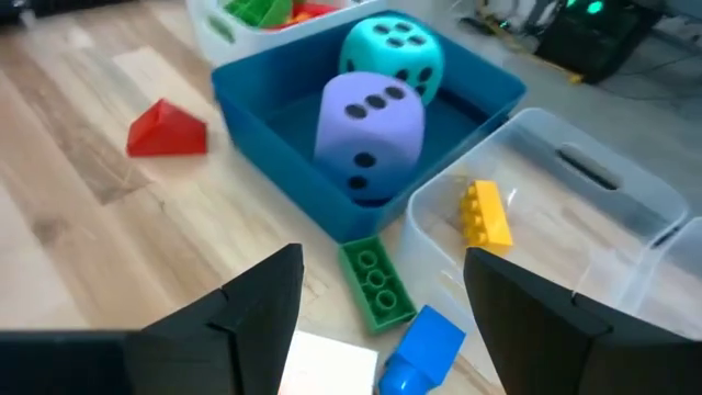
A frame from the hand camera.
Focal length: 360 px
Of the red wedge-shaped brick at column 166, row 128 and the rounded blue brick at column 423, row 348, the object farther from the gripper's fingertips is the red wedge-shaped brick.
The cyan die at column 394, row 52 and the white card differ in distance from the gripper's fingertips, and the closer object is the white card.
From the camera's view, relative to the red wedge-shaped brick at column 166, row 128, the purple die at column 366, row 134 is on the right.
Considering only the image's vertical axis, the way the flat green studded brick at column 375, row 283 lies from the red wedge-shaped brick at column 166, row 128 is down.
